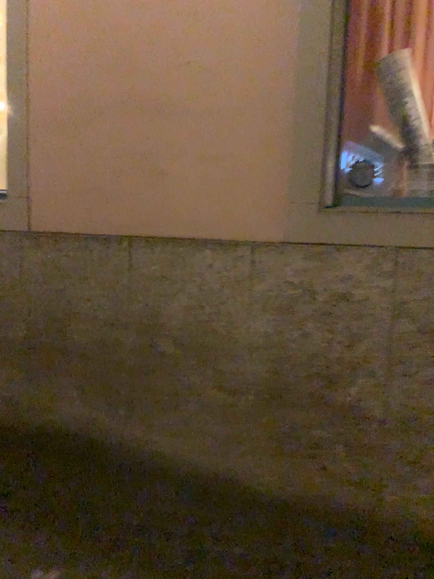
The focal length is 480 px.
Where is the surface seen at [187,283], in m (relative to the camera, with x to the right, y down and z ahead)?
(-0.14, 0.00, 2.31)

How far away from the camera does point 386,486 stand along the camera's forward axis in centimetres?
211

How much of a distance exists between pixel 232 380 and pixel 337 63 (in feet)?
5.12

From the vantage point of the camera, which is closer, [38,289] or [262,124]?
[262,124]

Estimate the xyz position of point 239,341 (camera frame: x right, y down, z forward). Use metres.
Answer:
(0.11, 0.27, 2.25)

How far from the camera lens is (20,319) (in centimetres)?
257

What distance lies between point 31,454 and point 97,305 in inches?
33.5

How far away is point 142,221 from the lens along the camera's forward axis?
7.78 ft

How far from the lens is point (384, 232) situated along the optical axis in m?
2.06

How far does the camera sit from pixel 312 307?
2154 mm

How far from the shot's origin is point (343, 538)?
2090 millimetres

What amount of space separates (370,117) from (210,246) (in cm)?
96

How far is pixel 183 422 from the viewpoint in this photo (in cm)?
236

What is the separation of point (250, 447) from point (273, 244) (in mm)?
964

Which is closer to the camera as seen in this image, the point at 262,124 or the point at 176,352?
the point at 262,124

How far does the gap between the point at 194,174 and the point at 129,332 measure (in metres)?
0.84

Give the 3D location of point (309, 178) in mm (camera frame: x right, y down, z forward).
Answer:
(419, -467, 2154)

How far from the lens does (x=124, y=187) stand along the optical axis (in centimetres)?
238

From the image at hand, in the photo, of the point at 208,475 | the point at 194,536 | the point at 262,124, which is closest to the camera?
the point at 194,536

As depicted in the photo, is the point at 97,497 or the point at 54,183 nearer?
the point at 97,497

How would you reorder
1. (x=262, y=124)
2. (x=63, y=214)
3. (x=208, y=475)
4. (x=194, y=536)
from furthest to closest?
(x=63, y=214), (x=208, y=475), (x=262, y=124), (x=194, y=536)

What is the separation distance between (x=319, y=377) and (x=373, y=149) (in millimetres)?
1085

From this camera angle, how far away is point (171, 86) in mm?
2270
